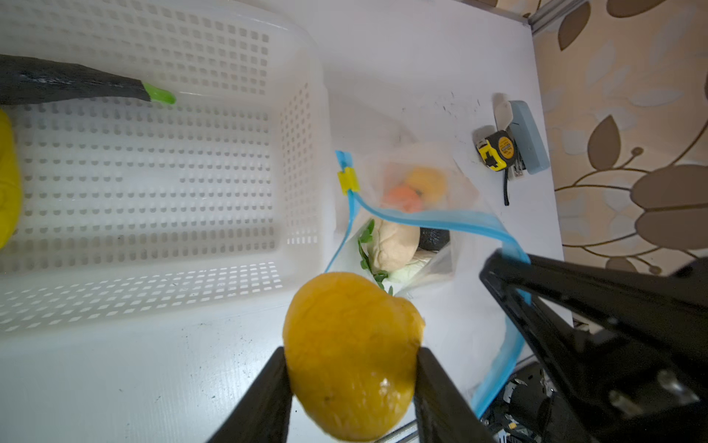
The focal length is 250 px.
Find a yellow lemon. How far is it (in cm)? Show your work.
Location: (350, 353)
Edges: (284, 346), (416, 368)
Span in pixels = sqrt((416 - 284)**2 + (368 - 346)**2) = 134 px
Actual span ~ 4.6 cm
Depth = focal length * actual span / span in pixels = 250 * 4.6 / 134 = 8.6 cm
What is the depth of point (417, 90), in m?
0.446
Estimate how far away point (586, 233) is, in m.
0.602
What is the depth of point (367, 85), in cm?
40.4
